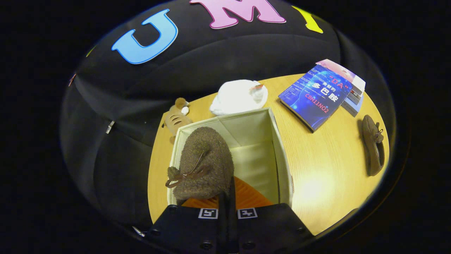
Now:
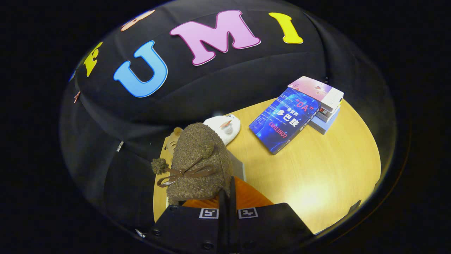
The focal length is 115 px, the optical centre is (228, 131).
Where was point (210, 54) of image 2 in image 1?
[233, 21]
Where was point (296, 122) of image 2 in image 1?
[336, 97]
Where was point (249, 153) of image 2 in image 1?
[282, 127]
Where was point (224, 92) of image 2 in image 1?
[244, 60]
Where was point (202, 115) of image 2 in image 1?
[213, 85]
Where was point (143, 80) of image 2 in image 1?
[145, 45]
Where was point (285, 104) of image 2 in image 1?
[319, 78]
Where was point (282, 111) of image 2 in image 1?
[318, 84]
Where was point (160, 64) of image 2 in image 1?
[170, 27]
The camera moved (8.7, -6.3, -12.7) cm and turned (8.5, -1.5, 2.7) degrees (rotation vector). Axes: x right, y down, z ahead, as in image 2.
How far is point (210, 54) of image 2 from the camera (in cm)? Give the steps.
Match in image 1: (233, 21)
Lens distortion: too large to triangulate
Depth by eye ≈ 42.6 cm
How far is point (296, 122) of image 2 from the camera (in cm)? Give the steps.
Match in image 1: (336, 97)
Lens distortion: too large to triangulate
Depth by eye ≈ 35.1 cm
